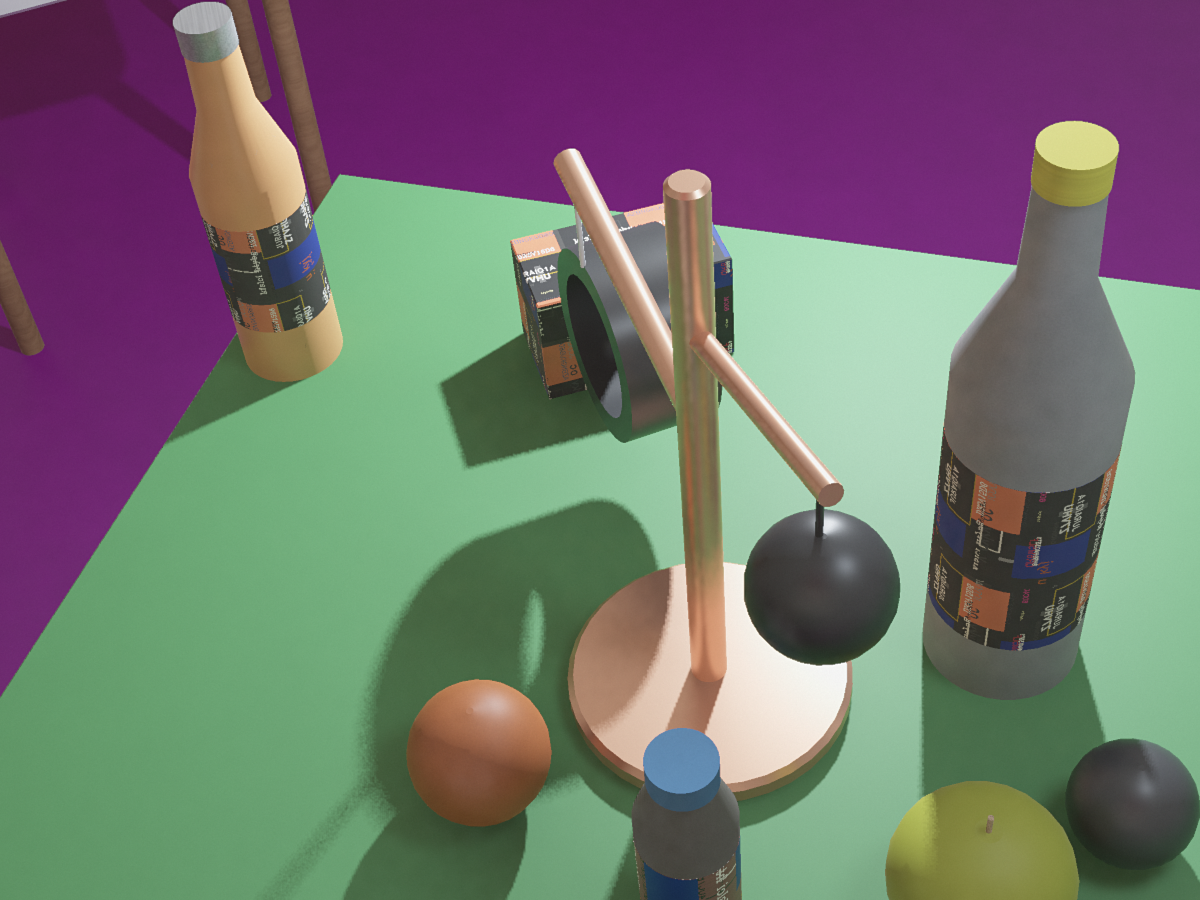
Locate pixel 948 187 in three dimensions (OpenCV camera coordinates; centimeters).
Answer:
(43.4, -32.7, 211.7)

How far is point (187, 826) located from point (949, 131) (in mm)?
1640

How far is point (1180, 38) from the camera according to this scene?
2299 mm

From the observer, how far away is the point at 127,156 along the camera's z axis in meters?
2.292

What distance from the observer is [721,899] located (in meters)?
0.704

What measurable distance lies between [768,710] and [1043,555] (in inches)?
6.06

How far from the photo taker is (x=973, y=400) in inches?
27.64

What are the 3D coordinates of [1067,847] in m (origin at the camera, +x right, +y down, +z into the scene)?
(0.193, 0.164, 0.704)

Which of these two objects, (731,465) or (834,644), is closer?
(834,644)

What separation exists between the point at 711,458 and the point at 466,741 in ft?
0.555

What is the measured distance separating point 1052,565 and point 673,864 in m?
0.218

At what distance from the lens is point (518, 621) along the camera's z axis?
0.879m

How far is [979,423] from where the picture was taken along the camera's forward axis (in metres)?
0.705

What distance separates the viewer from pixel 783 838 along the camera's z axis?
0.781 meters

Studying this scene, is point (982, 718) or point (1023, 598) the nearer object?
point (1023, 598)

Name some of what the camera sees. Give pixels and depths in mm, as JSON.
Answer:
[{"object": "ball", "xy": [821, 588], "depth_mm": 590}]

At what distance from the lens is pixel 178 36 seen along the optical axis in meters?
0.868
